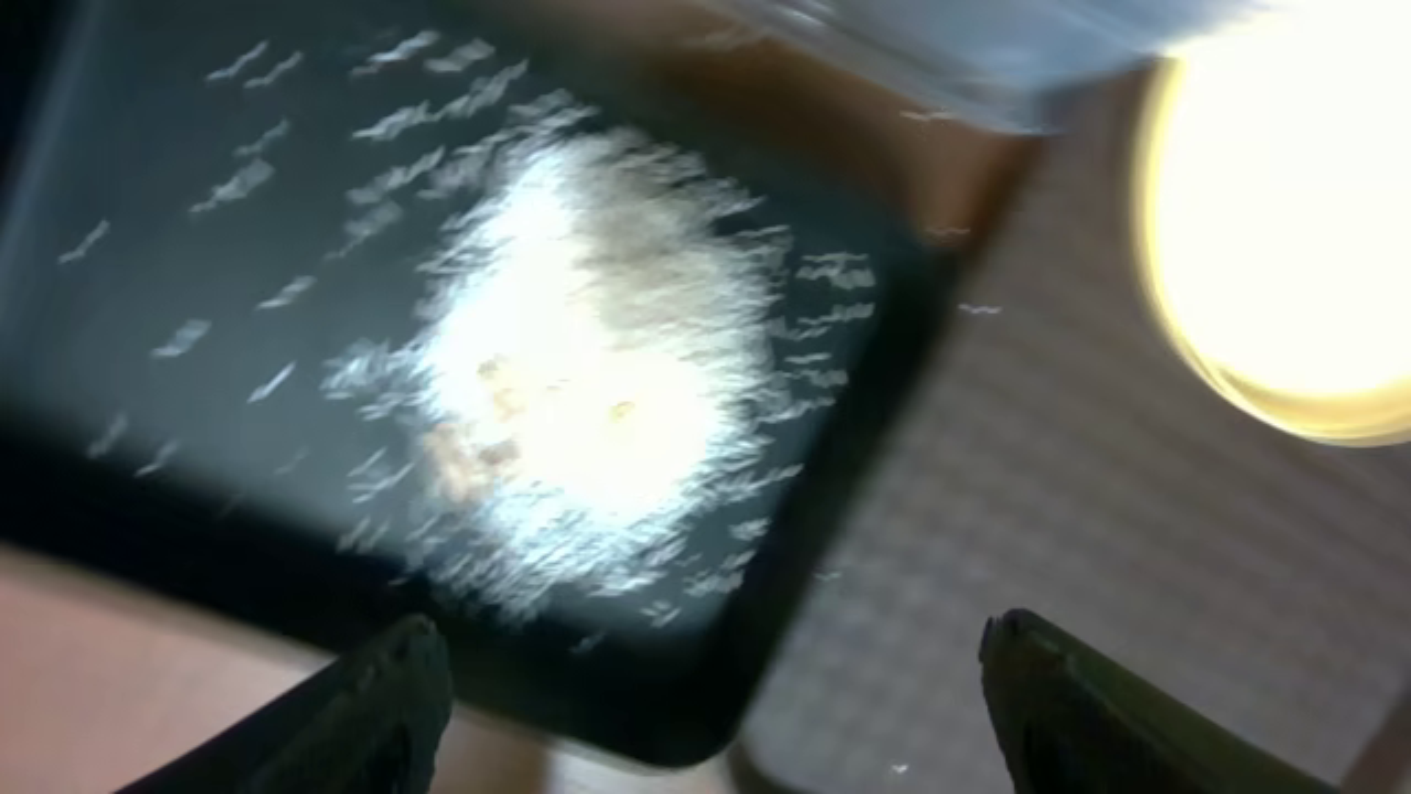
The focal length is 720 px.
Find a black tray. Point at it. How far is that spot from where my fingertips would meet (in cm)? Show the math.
Where the fingertips would meet: pixel (704, 652), depth ≈ 9.5 cm
Black tray: pixel (217, 530), depth ≈ 22.6 cm
Forward = object depth − fingertip depth = 22.6 − 9.5 = 13.1 cm
Right of the fingertips ≈ -15.6 cm
Down from the fingertips ≈ 0.8 cm
Distance = √(forward² + right² + down²) = √(13.1² + (-15.6)² + 0.8²) = 20.4 cm
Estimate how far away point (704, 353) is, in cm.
23.7
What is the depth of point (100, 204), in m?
0.206
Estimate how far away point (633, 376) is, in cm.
23.4
